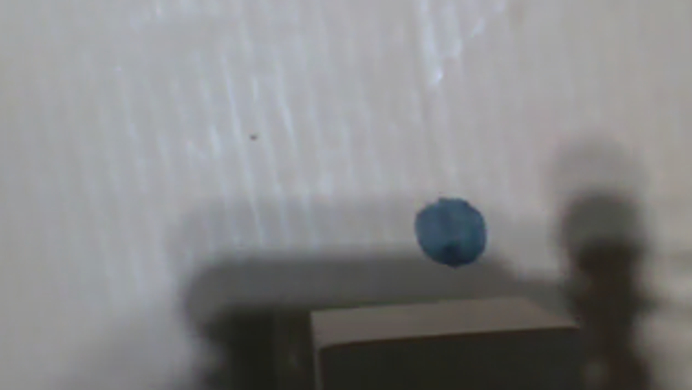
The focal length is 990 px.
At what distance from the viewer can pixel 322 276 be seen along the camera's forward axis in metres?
0.309

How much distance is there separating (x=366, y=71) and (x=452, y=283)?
0.233 feet

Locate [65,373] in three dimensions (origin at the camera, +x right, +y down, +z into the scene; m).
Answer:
(-0.086, 0.055, 0.300)

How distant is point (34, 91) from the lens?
295mm

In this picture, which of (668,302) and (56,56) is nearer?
(56,56)

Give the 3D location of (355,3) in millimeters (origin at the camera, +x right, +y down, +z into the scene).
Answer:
(3, -58, 306)

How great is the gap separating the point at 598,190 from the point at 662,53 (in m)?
0.046

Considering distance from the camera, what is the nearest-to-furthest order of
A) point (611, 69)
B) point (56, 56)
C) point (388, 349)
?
point (388, 349), point (56, 56), point (611, 69)

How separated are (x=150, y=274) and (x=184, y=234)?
0.016 meters

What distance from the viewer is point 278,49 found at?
0.997ft

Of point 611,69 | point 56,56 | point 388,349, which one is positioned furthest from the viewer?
point 611,69

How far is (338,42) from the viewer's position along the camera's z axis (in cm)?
30.6

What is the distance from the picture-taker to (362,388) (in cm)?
17.0

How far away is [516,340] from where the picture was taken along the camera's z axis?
0.171 meters

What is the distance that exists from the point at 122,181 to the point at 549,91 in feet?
0.439

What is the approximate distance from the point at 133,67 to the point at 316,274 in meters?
0.084

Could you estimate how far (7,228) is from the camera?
296 millimetres

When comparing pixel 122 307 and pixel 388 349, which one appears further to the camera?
pixel 122 307

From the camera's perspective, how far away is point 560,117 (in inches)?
12.40

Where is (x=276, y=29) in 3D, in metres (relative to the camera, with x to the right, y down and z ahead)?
(-0.021, -0.050, 0.304)

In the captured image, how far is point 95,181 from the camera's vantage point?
0.980 ft

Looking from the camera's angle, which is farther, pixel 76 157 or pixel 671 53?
pixel 671 53
